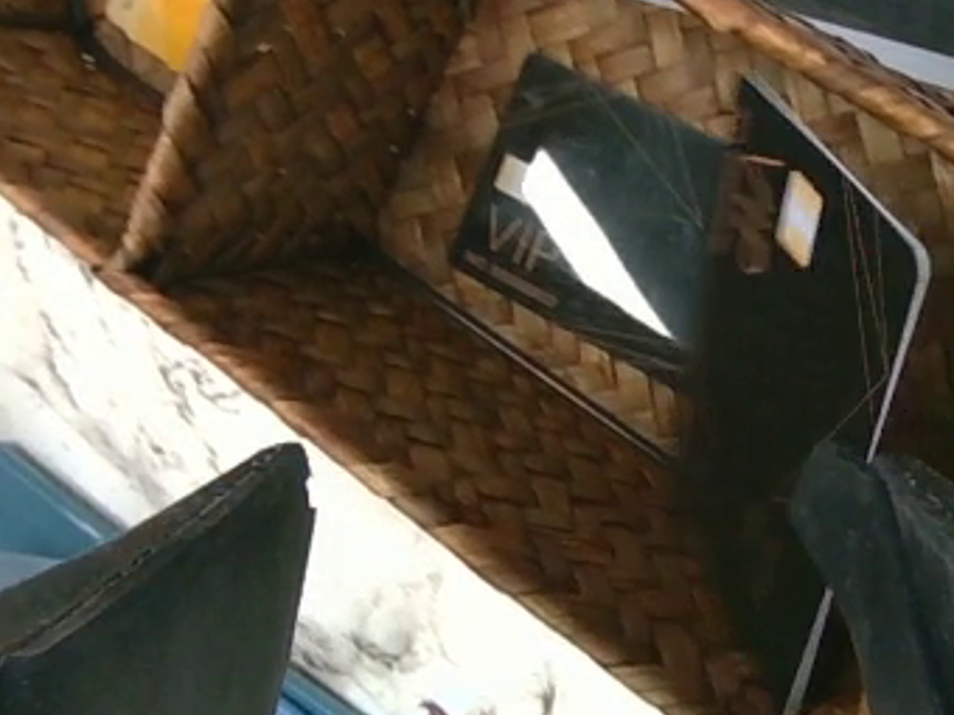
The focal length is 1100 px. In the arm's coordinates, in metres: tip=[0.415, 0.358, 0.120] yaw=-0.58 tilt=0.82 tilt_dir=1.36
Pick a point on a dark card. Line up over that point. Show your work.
Dark card: at (596, 192)
Going straight down, the gripper lands at: (760, 362)
Gap right in the picture ~ -0.036 m
Gap up in the picture ~ 0.037 m
Picture right, in the arm's axes = (cos(yaw), sin(yaw)) = (cos(-0.58), sin(-0.58)) = (0.836, -0.548)
Picture up, in the arm's axes = (-sin(yaw), cos(yaw)) = (0.548, 0.836)
Move = gap right * picture right + gap up * picture up = -0.036 * (0.836, -0.548) + 0.037 * (0.548, 0.836) = (-0.010, 0.051) m
New position = tip + move = (0.415, 0.358) + (-0.010, 0.051) = (0.405, 0.409) m
Distance to move = sqrt((-0.010)**2 + 0.051**2) = 0.052 m
Lined up to begin with (within 0.02 m)? 0.052 >= 0.02, so no
